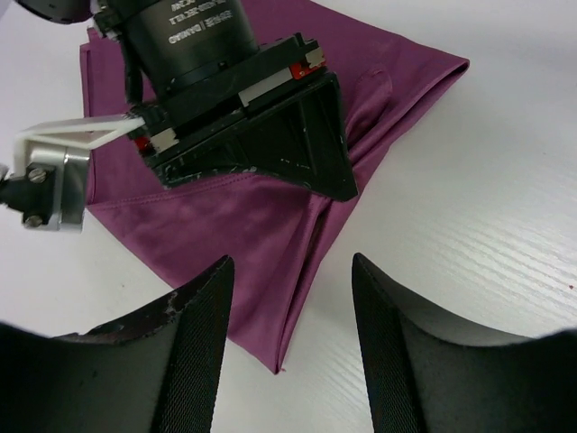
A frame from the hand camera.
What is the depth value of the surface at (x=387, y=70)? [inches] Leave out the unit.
9.9
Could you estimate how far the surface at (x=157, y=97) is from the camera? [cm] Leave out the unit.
16.5
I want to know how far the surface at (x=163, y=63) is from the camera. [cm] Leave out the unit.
15.2
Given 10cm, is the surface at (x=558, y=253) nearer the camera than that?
no
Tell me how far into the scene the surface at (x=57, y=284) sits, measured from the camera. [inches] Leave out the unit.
12.5
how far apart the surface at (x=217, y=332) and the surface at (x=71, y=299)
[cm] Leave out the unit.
25.4
